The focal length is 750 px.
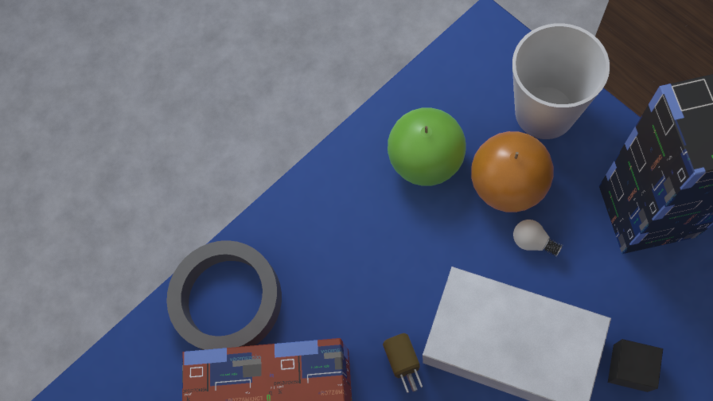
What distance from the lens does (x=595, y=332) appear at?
616 millimetres

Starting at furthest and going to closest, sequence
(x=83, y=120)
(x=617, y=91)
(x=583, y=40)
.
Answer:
(x=83, y=120) → (x=617, y=91) → (x=583, y=40)

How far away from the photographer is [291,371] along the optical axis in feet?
2.016

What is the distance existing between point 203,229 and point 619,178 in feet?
3.622

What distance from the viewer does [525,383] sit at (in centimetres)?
60.8

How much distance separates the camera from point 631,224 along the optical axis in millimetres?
646

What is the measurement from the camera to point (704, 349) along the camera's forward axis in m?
0.656

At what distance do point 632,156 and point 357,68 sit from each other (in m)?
1.141

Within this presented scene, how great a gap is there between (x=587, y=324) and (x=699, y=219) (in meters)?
0.128

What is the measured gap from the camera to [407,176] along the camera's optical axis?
0.693 m

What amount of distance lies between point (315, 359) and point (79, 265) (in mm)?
1130

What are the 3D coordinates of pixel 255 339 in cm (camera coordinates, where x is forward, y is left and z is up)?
(67.7, 9.1, -12.5)

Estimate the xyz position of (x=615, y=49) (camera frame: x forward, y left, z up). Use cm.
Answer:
(129.4, -44.5, 25.9)

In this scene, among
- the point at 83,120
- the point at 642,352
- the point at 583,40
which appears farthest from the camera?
the point at 83,120

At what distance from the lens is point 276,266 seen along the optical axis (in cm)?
71.6

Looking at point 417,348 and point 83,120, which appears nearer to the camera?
point 417,348

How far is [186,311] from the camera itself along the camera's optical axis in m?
0.698

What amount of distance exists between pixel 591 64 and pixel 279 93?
1.090 metres

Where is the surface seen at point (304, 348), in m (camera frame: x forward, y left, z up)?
(0.620, 0.043, -0.122)

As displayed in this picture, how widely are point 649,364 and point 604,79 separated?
0.243 m

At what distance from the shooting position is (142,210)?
1.629 m
